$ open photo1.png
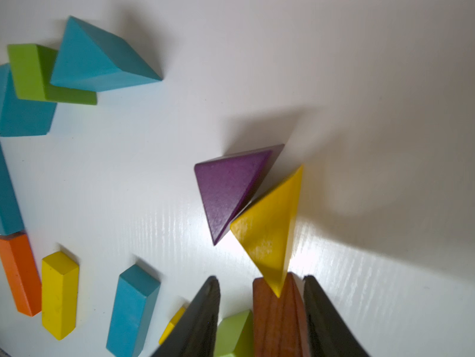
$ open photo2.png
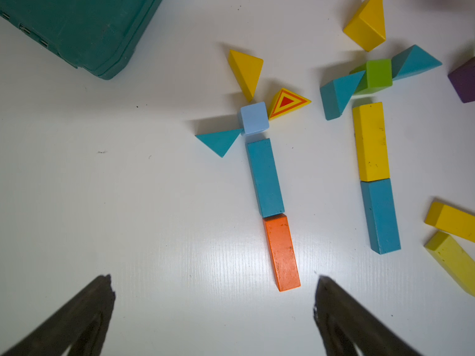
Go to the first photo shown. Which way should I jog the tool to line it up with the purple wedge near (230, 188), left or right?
The answer is left.
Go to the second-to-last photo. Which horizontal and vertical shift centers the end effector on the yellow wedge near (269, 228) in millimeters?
About 5 millimetres right and 25 millimetres up.
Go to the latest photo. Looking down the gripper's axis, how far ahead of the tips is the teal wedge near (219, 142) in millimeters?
I'd say 168 millimetres.
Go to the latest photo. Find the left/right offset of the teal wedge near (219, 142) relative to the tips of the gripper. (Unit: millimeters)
For the teal wedge near (219, 142): 6 millimetres right.
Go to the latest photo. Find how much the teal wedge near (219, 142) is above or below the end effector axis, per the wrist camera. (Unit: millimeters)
Approximately 6 millimetres up.
